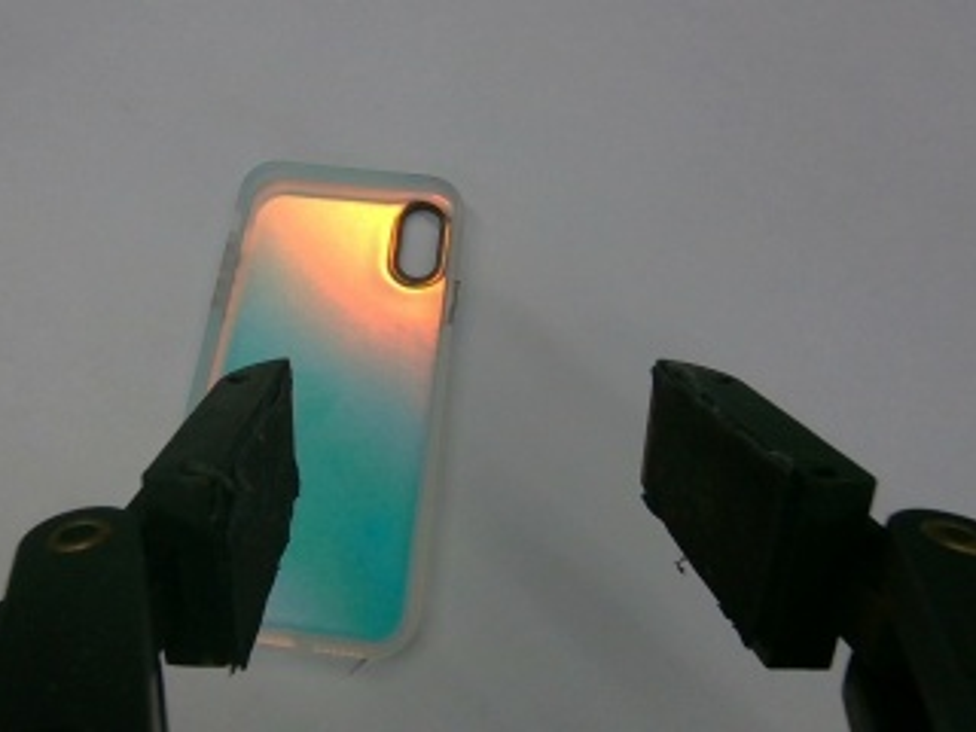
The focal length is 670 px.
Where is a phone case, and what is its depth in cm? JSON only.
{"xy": [321, 303], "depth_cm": 21.1}
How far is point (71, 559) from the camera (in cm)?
5.9
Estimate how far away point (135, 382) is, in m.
0.201
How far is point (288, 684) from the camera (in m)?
0.174
